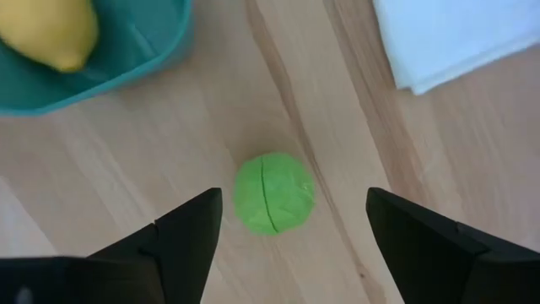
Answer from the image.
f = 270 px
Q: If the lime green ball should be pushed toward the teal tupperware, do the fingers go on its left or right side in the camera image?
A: Right
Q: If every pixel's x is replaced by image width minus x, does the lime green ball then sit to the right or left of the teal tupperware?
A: Left
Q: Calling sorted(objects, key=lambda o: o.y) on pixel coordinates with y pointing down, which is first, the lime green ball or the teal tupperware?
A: The teal tupperware
